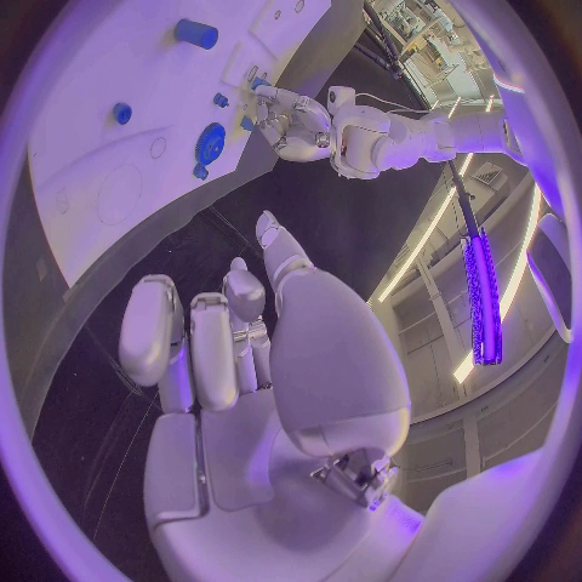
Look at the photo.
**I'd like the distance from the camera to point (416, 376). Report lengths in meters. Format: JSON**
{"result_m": 1.974}

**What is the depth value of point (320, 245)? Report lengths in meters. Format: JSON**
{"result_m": 1.158}

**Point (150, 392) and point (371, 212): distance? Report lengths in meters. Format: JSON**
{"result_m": 1.536}

